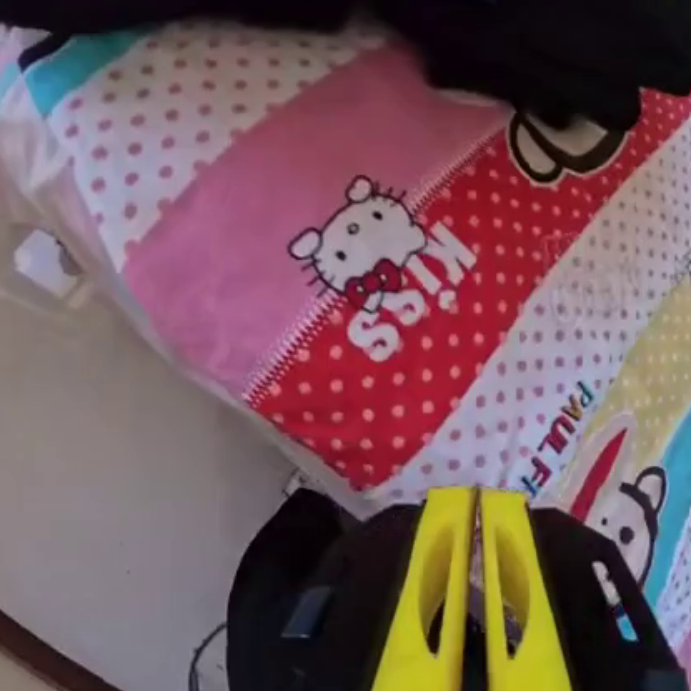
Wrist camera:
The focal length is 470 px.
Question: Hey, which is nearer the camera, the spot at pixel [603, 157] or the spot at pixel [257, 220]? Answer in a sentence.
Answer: The closer one is the spot at pixel [257, 220].

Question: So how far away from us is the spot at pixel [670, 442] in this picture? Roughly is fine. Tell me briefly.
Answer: About 378mm.

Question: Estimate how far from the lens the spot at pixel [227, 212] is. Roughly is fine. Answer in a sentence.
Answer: The spot at pixel [227, 212] sits about 280mm away.

